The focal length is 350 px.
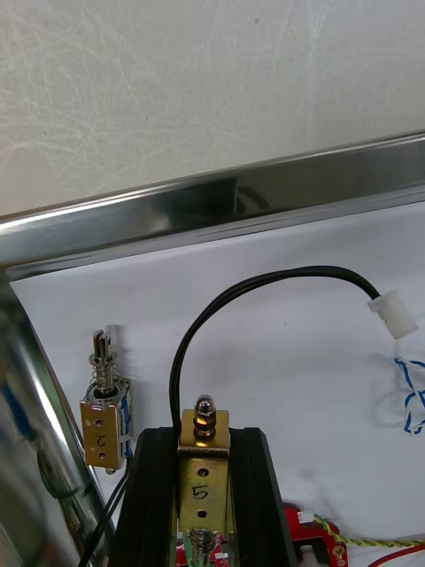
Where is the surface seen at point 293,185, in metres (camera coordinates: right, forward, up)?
(0.021, 0.082, 0.021)

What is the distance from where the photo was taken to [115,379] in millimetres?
125

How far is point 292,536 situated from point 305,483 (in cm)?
2.8

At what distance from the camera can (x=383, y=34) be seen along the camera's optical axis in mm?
100

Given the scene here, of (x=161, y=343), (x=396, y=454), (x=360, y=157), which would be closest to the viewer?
(x=360, y=157)

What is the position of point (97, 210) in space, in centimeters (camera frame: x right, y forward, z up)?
(-2.5, 8.3, 1.5)

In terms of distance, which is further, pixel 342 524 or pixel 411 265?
pixel 342 524

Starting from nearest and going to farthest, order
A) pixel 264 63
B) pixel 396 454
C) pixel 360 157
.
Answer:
pixel 360 157 → pixel 264 63 → pixel 396 454

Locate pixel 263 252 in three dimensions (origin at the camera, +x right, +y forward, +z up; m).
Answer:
(0.020, 0.117, 0.007)

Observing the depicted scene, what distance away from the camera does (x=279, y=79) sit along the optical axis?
102 millimetres

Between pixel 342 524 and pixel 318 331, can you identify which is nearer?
pixel 318 331

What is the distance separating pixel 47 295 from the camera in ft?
0.383

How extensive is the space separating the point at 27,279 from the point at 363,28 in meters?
0.128

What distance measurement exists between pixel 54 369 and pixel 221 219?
88 millimetres

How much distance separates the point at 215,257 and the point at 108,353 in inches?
1.92

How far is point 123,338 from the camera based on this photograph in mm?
124

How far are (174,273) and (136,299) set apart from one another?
0.053 feet

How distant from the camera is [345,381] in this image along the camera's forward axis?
13.4 cm

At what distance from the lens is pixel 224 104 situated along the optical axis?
10.4cm

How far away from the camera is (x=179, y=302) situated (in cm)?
12.1

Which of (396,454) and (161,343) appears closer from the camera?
(161,343)

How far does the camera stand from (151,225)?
0.084m

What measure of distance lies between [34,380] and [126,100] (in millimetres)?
100
